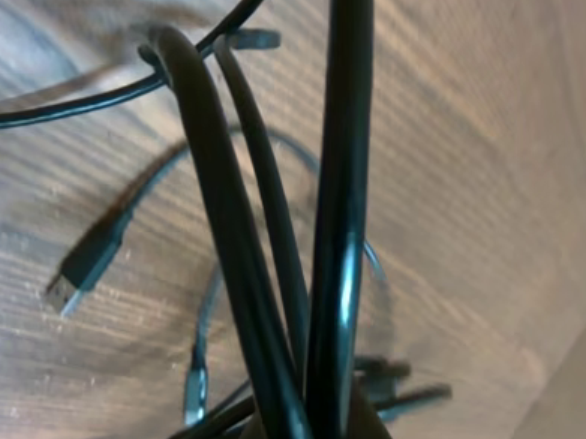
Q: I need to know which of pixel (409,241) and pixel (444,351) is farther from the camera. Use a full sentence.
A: Depth comparison of pixel (409,241) and pixel (444,351): the farther is pixel (444,351).
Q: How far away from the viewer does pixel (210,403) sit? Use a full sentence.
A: Seen from the camera, pixel (210,403) lies at a depth of 302 mm.
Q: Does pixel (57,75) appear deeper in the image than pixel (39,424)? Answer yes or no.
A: no
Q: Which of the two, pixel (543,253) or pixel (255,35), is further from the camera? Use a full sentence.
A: Of the pair pixel (543,253) and pixel (255,35), the one farther out is pixel (543,253).
